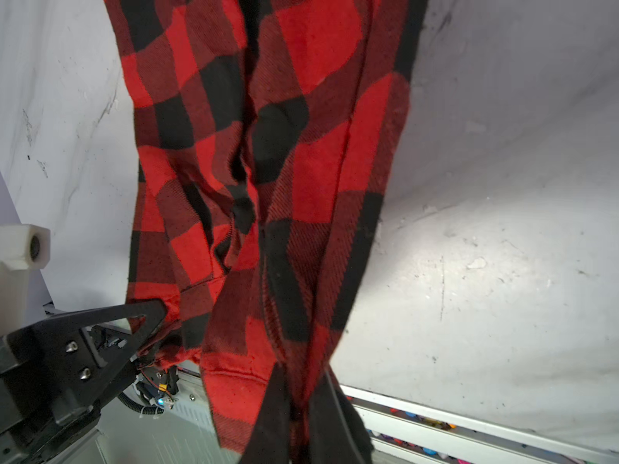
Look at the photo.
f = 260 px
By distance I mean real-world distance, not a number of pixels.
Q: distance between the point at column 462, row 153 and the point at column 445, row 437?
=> About 20 cm
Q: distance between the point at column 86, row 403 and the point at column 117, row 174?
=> About 22 cm
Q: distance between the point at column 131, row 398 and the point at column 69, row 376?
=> About 34 cm
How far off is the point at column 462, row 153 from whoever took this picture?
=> About 15 cm
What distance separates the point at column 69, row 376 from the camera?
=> About 18 cm
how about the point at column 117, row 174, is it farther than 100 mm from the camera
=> Yes
